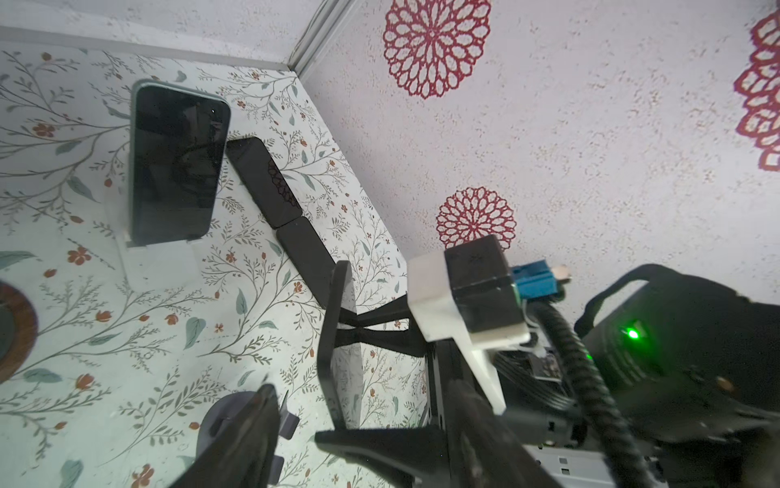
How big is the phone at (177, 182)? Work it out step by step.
True span ≈ 14.5 cm
Endpoints: (175, 240), (181, 87)
Span in pixels = √((181 - 175)² + (240 - 87)²) = 153 px
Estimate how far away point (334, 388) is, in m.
0.140
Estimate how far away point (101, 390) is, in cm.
24.5
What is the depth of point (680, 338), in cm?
11.3
